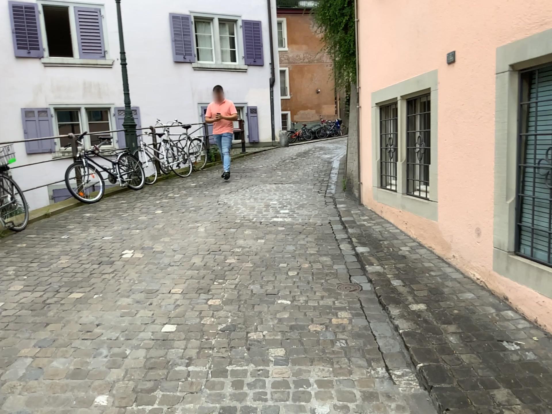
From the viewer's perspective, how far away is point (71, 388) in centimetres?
222

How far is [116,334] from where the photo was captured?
2.73 meters

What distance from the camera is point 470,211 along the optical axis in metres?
3.24

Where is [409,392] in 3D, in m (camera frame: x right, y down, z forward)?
(0.65, 0.87, 2.16)

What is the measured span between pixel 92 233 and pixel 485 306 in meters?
3.93

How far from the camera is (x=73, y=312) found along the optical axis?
3010 mm

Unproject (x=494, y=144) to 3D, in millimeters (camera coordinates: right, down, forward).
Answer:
(1412, -398, 2908)

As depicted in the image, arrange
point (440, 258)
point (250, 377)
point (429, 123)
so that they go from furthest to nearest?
point (429, 123), point (440, 258), point (250, 377)

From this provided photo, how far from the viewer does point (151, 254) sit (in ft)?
13.9

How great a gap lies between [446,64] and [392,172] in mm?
1615

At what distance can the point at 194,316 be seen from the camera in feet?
9.69

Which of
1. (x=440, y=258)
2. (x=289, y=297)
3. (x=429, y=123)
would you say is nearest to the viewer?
(x=289, y=297)

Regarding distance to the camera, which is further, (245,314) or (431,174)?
(431,174)

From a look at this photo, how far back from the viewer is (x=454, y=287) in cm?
315

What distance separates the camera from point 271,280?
11.7ft

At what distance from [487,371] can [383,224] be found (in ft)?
9.14

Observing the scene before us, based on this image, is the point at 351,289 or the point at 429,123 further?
the point at 429,123

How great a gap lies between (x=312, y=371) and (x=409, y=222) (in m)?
2.40

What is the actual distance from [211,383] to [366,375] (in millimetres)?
780

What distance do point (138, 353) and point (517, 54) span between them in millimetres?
2724

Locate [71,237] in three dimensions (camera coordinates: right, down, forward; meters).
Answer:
(-2.11, 0.32, 4.83)

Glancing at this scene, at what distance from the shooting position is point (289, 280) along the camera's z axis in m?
3.55
